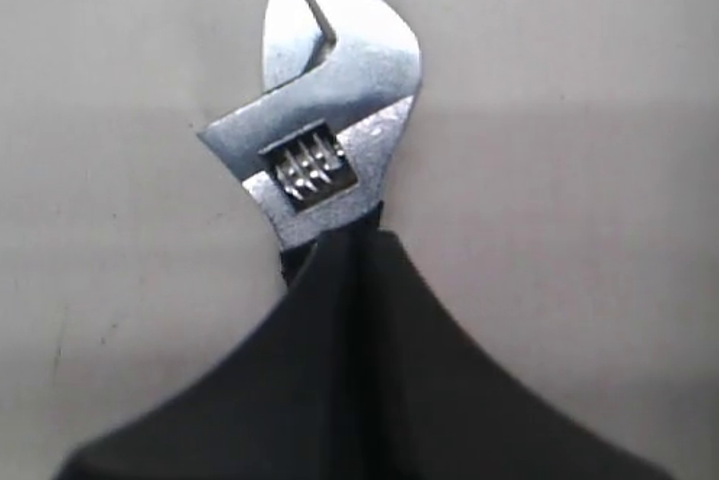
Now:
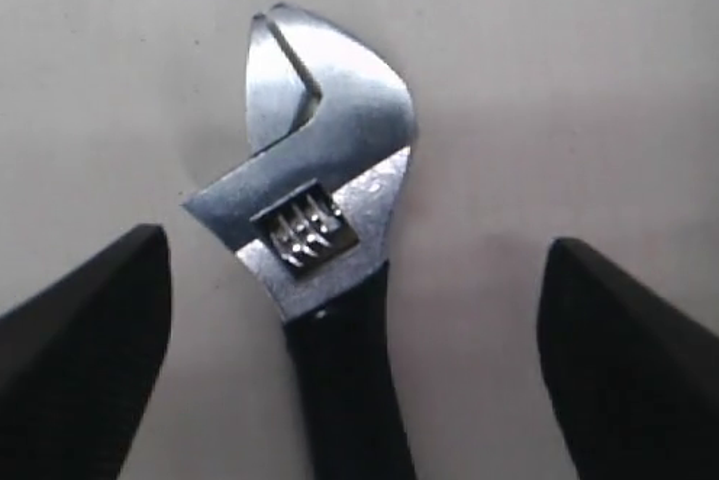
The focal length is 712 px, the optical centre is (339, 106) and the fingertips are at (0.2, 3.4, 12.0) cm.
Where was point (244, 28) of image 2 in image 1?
out of view
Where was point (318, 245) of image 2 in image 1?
[319, 181]
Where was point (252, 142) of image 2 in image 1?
[267, 81]
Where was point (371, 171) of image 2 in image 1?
[376, 116]
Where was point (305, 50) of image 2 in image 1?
out of view
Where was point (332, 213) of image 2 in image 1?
[335, 153]
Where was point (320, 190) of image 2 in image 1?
[326, 130]
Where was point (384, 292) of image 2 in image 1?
[376, 236]
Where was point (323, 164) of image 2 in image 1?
[332, 105]
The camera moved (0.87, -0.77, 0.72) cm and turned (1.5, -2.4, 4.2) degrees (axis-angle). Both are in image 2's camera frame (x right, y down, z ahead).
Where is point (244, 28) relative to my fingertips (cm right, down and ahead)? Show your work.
Same point in image 1: out of view, so can't triangulate
Depth ≈ 15.3 cm
Right of the camera = (x - centre x) · depth / focal length = (244 - 339) · 15.3 / 712 = -2.0 cm
Down from the camera = (y - centre y) · depth / focal length = (28 - 106) · 15.3 / 712 = -1.7 cm
From the fingertips = (right, down, depth) - fingertips = (-2.0, -1.7, 15.3) - (0.2, 3.4, 12.0) = (-2.2, -5.1, 3.3) cm
Would closing now pinch that exact spot? no
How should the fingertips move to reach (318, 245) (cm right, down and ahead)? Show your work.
Same point in image 1: (319, 181)
Lens distortion: small
Corrected for the turn = (319, 181) rotated by (-1.5, 2.4, -4.2) degrees = (355, 200)
Parallax in y = 200 - 245 = -45 px
Pixels from centre = 200 - 106 = 94 px
Depth = (focal length · move down - pixels from centre · move ahead) / parallax = (712 · (-0.77) - 94 · 0.72) / (-45) = (-548.24 - 67.68) / (-45) = -615.92 / (-45) = 13.7 cm
Right of the camera = (x - centre x) · depth / focal length = (318 - 339) · 13.7 / 712 = -0.4 cm
Down from the camera = (y - centre y) · depth / focal length = (245 - 106) · 13.7 / 712 = 2.7 cm
From the fingertips = (right, down, depth) - fingertips = (-0.4, 2.7, 13.7) - (0.2, 3.4, 12.0) = (-0.6, -0.7, 1.7) cm
Would closing now pinch that exact spot? no
